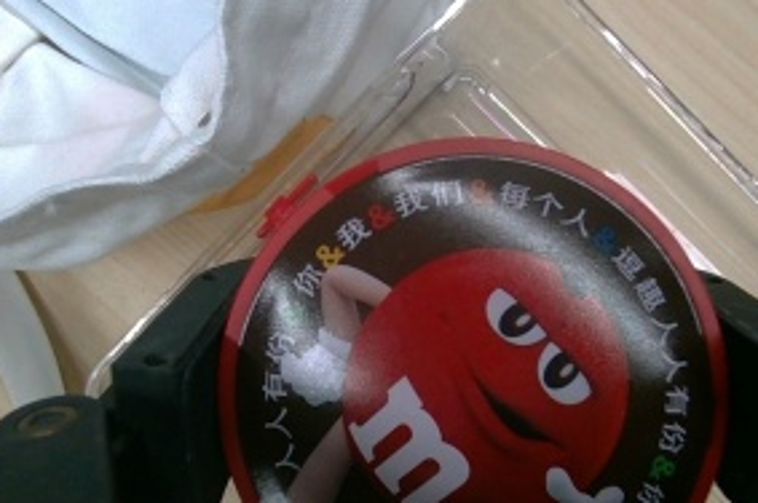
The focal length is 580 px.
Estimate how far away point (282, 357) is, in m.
0.07
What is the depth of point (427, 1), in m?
0.20
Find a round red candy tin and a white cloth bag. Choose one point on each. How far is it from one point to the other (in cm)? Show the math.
Round red candy tin: pixel (475, 357), depth ≈ 6.7 cm
White cloth bag: pixel (76, 76), depth ≈ 19.5 cm
Gap across the image ≈ 13.9 cm
Depth gap = 19.5 - 6.7 = 12.8 cm
Total distance = sqrt(gap across the image^2 + depth gap^2) = sqrt(13.9^2 + 12.8^2) = 18.9 cm
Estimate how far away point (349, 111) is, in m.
0.19
